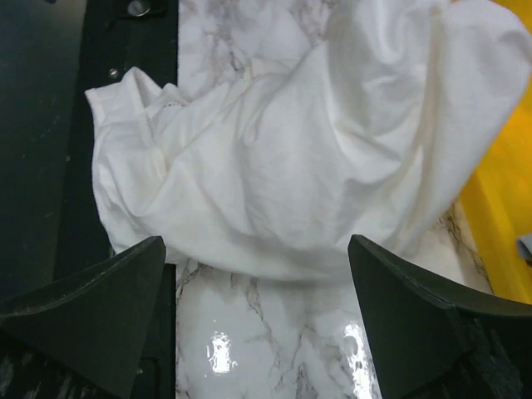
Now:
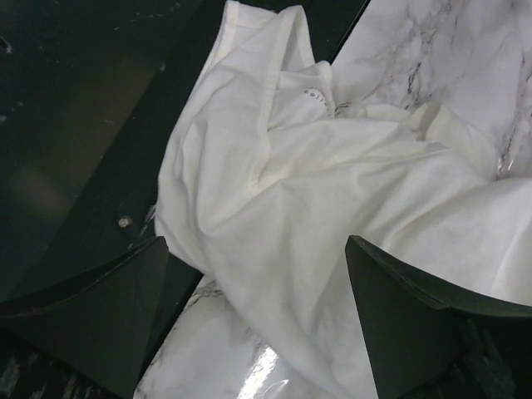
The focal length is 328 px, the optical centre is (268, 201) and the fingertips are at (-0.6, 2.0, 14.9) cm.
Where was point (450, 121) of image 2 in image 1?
[263, 64]
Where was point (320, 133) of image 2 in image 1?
[185, 118]
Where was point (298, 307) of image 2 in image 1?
[236, 223]
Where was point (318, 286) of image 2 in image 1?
[237, 197]
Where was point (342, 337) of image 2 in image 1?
[268, 214]
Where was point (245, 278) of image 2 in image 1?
[194, 233]
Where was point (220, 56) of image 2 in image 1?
[100, 123]
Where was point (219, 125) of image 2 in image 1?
[114, 152]
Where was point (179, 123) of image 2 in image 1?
[93, 174]
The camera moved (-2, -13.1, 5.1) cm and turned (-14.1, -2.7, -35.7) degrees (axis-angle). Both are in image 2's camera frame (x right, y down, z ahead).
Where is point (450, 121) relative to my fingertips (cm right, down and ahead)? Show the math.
In image 1: (263, 64)
Lens distortion: small
With the camera's turn undone = (263, 64) rotated by (14.1, 2.7, 35.7) degrees = (398, -7)
Parallax in y = -7 - 121 = -128 px
Pixels from centre = -7 - 201 = -208 px
Depth = (focal length × move down - pixels from centre × move ahead) / parallax = (328 × (-13.1) - (-208) × 5.1) / (-128) = (-4296.8 - (-1060.8)) / (-128) = -3236 / (-128) = 25.3 cm
Right of the camera ≈ 14.2 cm
Down from the camera ≈ -6.2 cm
From the fingertips = (right, down, depth) - fingertips = (14.2, -6.2, 25.3) - (-0.6, 2.0, 14.9) = (14.8, -8.2, 10.4) cm
Between the fingers? no
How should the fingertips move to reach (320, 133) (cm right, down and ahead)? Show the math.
In image 1: (185, 118)
Lens distortion: small
With the camera's turn undone = (185, 118) rotated by (14.1, 2.7, 35.7) degrees = (289, -3)
Parallax in y = -3 - 133 = -136 px
Pixels from centre = -3 - 201 = -204 px
Depth = (focal length × move down - pixels from centre × move ahead) / parallax = (328 × (-13.1) - (-204) × 5.1) / (-136) = (-4296.8 - (-1040.4)) / (-136) = -3256.4 / (-136) = 23.9 cm
Right of the camera = (x - centre x) × depth / focal length = (320 - 268) × 23.9 / 328 = 3.8 cm
Down from the camera = (y - centre y) × depth / focal length = (133 - 201) × 23.9 / 328 = -5.0 cm
From the fingertips = (right, down, depth) - fingertips = (3.8, -5.0, 23.9) - (-0.6, 2.0, 14.9) = (4.4, -7.0, 9.0) cm
Between the fingers? no
